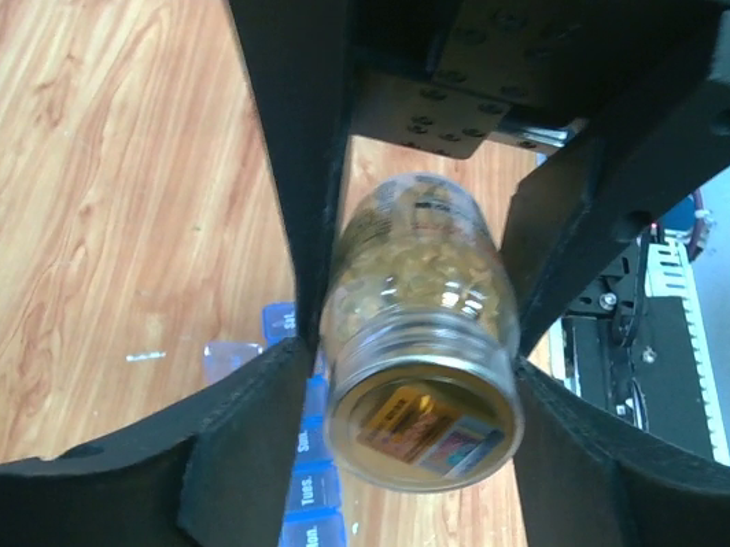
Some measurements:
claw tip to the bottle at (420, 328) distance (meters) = 0.05
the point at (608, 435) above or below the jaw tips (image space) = below
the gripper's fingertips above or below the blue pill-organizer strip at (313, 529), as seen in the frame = above
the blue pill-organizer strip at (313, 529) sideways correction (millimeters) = left: 49
